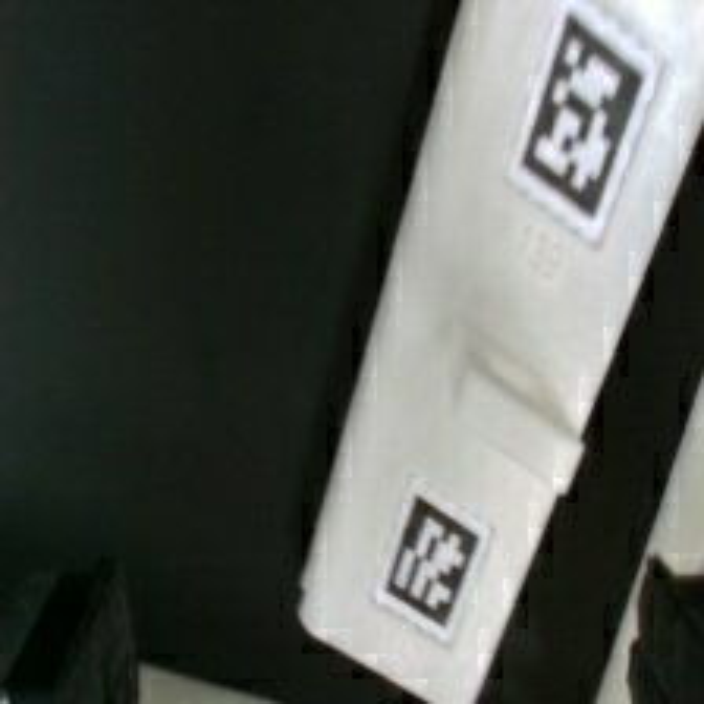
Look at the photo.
depth at the long white panel near (488,347) (millimetres) = 117
depth at pixel (11,58) (millimetres) = 119
depth at pixel (595,290) (millimetres) = 119
depth at pixel (482,539) (millimetres) = 135
depth at pixel (149,429) (millimetres) = 142
depth at pixel (680,388) (millimetres) = 139
lens-to-pixel (378,105) distance (millimetres) = 121
pixel (11,58) / the long white panel near (488,347) distance (millimetres) = 121
